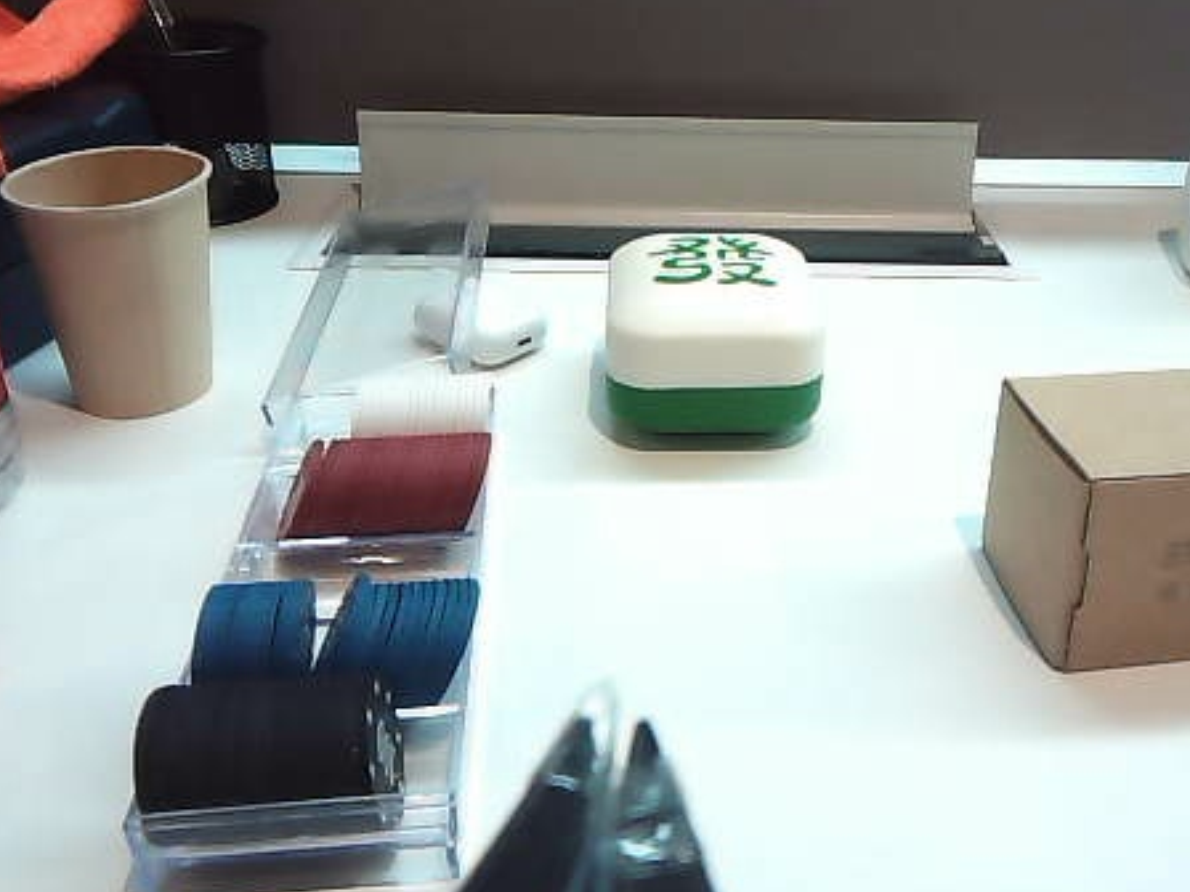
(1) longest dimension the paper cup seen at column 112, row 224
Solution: About 10.8 centimeters.
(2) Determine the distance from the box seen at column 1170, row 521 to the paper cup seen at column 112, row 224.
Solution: About 38.0 centimeters.
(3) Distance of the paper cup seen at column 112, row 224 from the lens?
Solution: About 44.9 centimeters.
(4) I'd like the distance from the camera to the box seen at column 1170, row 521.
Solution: About 35.1 centimeters.
